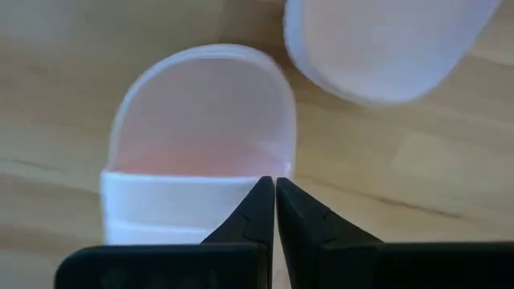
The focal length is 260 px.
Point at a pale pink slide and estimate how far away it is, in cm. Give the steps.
Location: (204, 132)
Opposite edges: (110, 144), (295, 144)
Span in pixels = 295 − 110 = 185 px
Real span ≈ 9.8 cm
Distance from the camera = focal length × real span / span in pixels = 260 × 9.8 / 185 = 13.8 cm
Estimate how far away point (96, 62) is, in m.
0.136
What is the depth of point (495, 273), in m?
0.036
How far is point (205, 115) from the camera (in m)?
0.134
